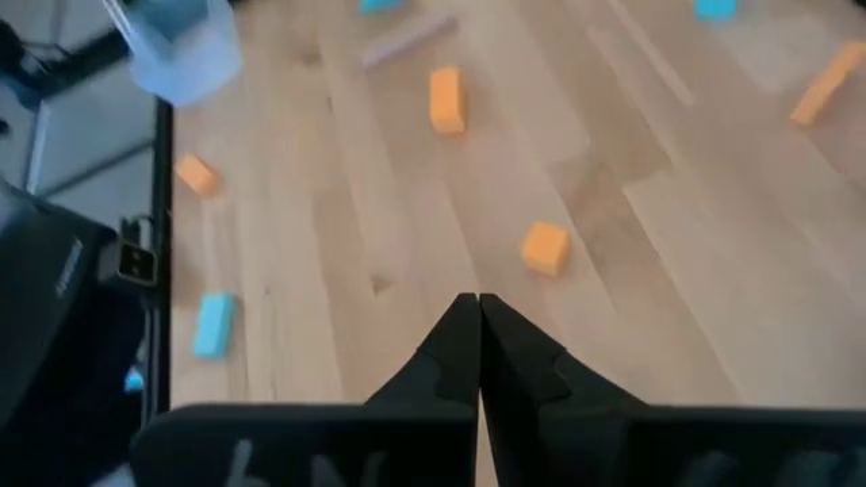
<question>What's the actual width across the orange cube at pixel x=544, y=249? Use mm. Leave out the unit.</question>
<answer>38</answer>
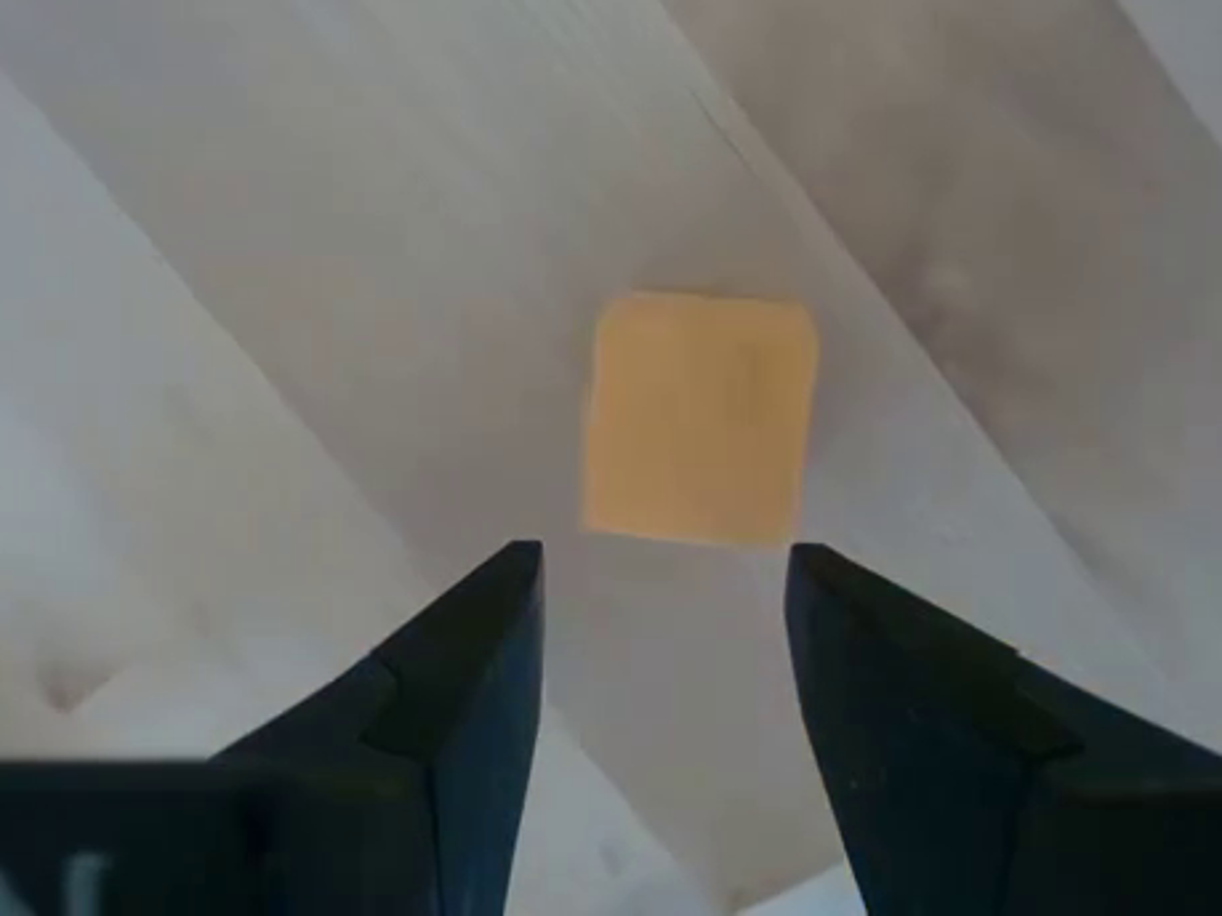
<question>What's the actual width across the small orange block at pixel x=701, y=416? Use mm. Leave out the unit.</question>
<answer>31</answer>
